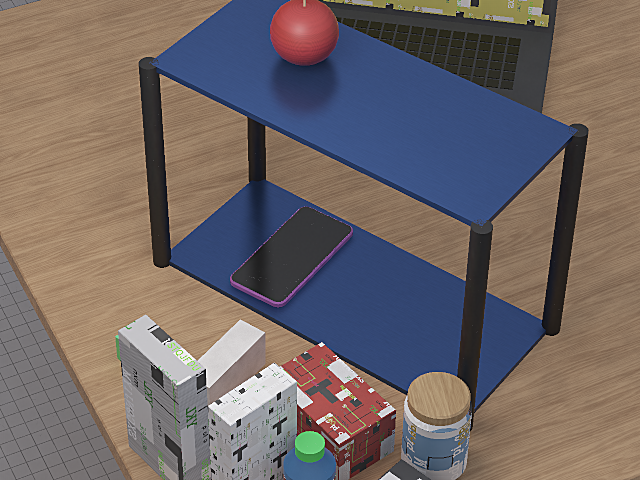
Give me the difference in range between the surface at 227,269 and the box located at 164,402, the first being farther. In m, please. 0.32 m.
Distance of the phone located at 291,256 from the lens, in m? 2.16 m.
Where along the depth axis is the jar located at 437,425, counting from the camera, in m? 1.87 m.
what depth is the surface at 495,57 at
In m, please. 2.45 m.
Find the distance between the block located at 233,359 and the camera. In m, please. 2.00 m.
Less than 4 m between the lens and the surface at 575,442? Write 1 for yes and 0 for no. 1
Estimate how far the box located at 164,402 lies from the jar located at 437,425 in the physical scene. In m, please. 0.28 m.
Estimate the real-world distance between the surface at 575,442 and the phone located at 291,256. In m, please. 0.41 m.
